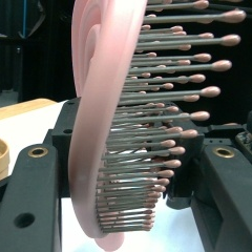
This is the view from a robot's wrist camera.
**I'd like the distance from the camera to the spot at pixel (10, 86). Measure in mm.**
~2370 mm

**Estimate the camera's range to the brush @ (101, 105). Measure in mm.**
~63 mm

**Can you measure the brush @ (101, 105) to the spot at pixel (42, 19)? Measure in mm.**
~1487 mm

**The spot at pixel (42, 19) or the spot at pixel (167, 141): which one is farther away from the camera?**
the spot at pixel (42, 19)

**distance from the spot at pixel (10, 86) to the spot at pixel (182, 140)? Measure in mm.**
~2656 mm

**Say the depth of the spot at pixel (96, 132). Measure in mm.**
~65 mm

